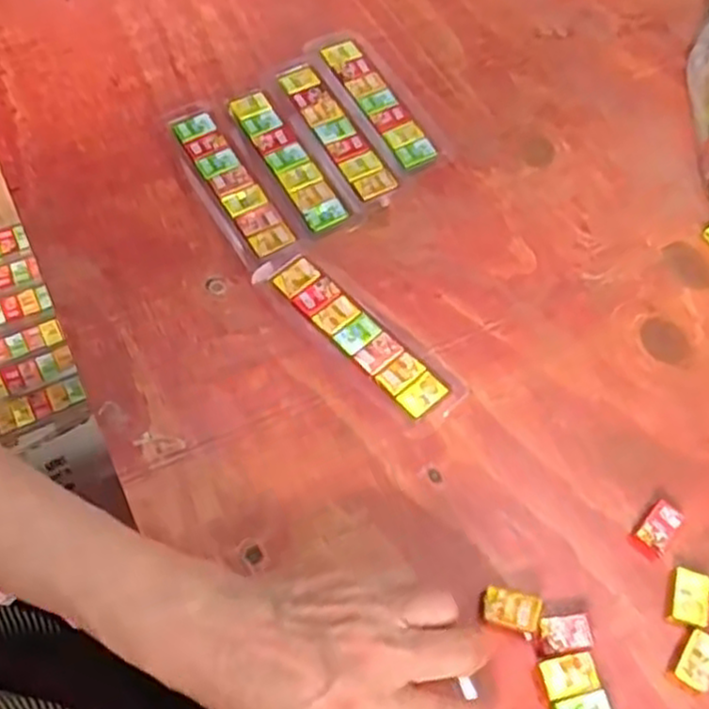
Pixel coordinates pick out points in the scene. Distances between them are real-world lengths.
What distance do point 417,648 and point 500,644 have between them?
0.236ft

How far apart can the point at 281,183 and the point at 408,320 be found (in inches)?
4.69

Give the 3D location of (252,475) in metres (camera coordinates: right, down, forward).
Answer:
(-0.053, 0.063, 0.386)

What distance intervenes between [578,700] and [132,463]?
0.247m

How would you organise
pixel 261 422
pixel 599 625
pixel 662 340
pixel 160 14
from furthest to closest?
1. pixel 160 14
2. pixel 662 340
3. pixel 261 422
4. pixel 599 625

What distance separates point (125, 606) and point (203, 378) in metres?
0.141

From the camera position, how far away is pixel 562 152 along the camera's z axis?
498mm

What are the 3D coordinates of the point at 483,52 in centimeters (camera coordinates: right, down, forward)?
(9.5, -22.2, 54.4)

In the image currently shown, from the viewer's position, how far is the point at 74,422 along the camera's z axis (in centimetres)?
46.3

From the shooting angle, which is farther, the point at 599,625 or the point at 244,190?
the point at 244,190

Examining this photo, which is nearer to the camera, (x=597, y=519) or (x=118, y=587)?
(x=118, y=587)

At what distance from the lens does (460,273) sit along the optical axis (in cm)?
45.1

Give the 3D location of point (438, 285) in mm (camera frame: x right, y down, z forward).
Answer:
(51, -42, 447)

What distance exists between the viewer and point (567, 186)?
19.06 inches

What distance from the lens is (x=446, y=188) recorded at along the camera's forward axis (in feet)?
1.571

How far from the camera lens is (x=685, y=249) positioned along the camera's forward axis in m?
0.470

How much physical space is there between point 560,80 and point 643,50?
0.258ft

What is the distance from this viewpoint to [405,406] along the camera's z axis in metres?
0.405

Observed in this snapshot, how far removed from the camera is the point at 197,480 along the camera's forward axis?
1.263ft

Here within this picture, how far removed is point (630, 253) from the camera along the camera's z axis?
467mm

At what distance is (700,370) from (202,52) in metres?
0.393

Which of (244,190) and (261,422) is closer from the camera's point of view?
(261,422)

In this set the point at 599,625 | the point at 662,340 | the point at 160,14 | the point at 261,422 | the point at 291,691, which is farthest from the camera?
the point at 160,14
